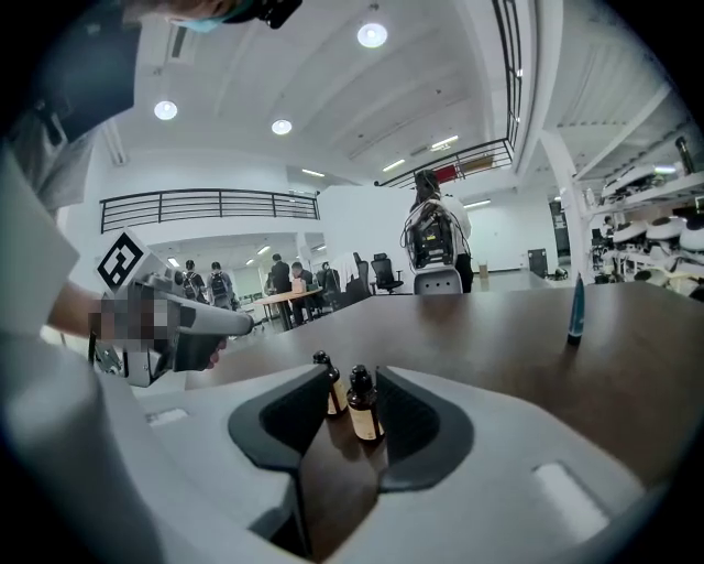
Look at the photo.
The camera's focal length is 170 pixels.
Q1. Do you think point column 295, row 307 or point column 491, row 235 is closer to the camera? Reply in plain English.
A1. Looks like point column 295, row 307.

Q2. Do you think point column 286, row 223 or point column 351, row 437 is closer to the camera? Reply in plain English.
A2. Looks like point column 351, row 437.

Q3. Do you think point column 407, row 335 or point column 474, row 158 is closer to the camera? Reply in plain English.
A3. Looks like point column 407, row 335.

Q4. what depth is point column 370, row 235 at
Reply in plain English.
A4. Around 4.08 m.

Q5. Point column 491, row 235 and point column 286, row 223: distance? Reply in plain English.
A5. Roughly 6.17 m in a straight line.

